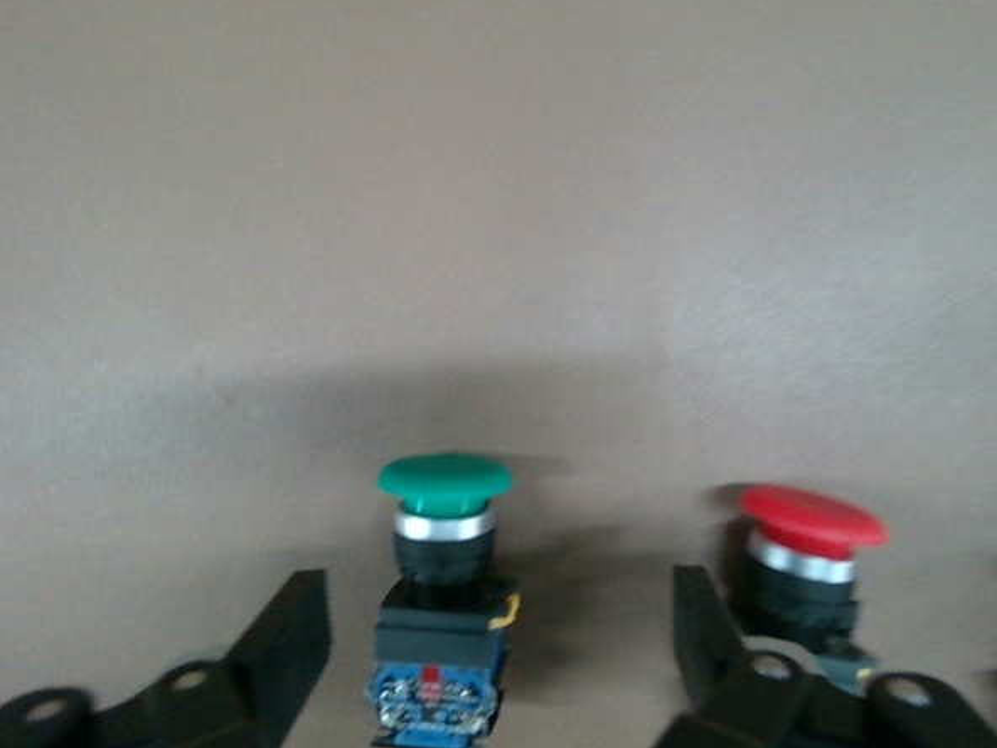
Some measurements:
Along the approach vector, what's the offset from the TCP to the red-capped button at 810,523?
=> 0.5 centimetres
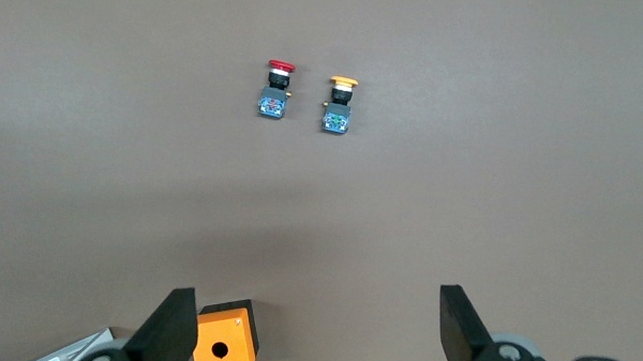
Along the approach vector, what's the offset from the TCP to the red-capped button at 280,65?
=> 42.3 centimetres
